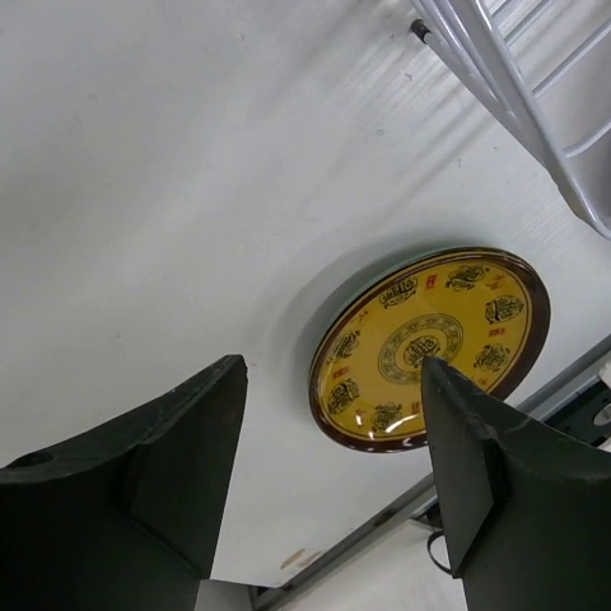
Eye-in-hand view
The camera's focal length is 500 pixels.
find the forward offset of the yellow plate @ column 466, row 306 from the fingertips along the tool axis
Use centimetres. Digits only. 10.0
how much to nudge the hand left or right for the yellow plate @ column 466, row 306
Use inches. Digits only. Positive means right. +2.9
